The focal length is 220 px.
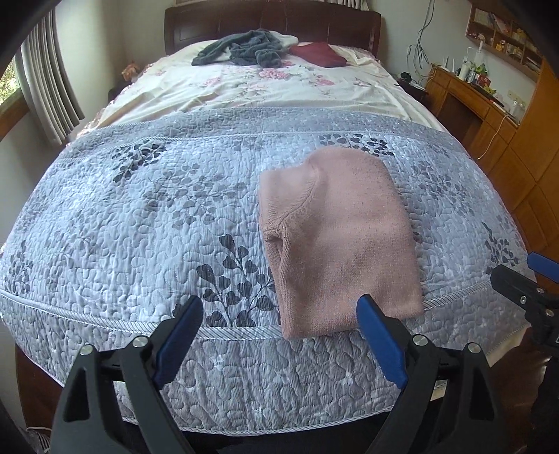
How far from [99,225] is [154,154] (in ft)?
0.82

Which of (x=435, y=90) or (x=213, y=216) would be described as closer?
(x=213, y=216)

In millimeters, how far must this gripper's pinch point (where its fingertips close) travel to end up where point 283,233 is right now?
121

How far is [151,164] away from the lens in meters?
0.44

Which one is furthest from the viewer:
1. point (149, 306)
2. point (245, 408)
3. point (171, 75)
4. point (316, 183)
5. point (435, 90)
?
point (435, 90)

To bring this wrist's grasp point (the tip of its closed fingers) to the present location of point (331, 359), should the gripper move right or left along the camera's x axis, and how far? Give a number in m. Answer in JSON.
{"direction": "right", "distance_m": 0.070}

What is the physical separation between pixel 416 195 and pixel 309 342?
372 millimetres

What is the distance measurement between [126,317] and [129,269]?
81mm

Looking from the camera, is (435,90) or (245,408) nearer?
(245,408)

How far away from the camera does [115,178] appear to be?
15.40 inches

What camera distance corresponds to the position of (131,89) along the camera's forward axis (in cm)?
76.3

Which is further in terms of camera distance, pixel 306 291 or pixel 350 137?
pixel 350 137

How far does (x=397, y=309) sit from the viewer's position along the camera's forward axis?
9.67 inches

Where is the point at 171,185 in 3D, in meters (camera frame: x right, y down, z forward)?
(-0.227, -0.109, 0.400)

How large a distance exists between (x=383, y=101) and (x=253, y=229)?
0.85 meters

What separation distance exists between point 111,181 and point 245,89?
24.90 inches

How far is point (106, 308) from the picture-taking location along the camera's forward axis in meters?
0.24

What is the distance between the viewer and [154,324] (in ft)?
0.81

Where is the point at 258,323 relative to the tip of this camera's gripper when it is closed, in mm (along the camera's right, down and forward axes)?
(-29, 81, 142)

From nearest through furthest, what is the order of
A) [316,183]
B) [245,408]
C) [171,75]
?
[245,408], [316,183], [171,75]

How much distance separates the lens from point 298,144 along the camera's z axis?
1.694 ft

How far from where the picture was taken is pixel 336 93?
2.371 feet

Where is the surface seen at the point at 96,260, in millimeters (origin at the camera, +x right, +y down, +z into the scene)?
(-324, 41, 275)

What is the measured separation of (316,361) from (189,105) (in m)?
0.80

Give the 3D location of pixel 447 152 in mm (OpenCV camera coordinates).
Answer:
(575, -292, 520)

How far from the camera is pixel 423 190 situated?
15.95 inches

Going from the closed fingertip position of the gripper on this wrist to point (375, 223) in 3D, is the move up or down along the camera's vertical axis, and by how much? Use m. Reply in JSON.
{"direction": "up", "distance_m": 0.054}
